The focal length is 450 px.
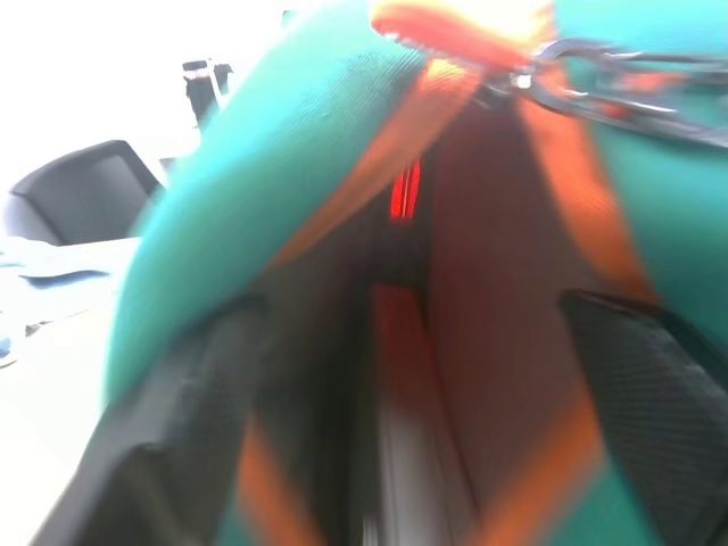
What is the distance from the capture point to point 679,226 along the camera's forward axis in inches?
2.65

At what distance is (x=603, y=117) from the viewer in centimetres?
7.2

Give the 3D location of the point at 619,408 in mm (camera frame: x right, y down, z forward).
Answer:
(44, 23, 77)

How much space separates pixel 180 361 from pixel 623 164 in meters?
0.076

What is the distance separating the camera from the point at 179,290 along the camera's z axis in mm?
75

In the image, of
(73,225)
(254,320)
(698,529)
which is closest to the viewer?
(698,529)

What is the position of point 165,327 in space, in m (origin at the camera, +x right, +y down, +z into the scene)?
(-0.033, 0.009, 0.075)

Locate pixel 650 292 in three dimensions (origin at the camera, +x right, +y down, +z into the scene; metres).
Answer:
(0.049, 0.003, 0.075)

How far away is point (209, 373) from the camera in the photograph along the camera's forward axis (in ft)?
0.218

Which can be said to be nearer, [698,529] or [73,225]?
[698,529]

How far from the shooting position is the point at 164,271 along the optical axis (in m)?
0.075

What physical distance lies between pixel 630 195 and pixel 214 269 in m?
0.070

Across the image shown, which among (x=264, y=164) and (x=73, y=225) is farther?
(x=73, y=225)

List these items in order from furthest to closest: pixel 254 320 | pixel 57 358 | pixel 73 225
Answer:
pixel 73 225
pixel 57 358
pixel 254 320

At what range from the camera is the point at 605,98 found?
0.231ft

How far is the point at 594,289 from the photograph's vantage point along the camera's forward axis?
0.285ft

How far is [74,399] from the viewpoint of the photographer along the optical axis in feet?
1.281

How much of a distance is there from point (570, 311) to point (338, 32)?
70 mm

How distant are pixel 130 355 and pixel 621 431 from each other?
0.084 metres

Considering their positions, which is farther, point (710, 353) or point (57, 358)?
point (57, 358)

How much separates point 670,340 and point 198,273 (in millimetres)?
76

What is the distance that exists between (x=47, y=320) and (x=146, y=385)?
55.7 cm

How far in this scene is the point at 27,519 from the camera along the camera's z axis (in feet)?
0.965
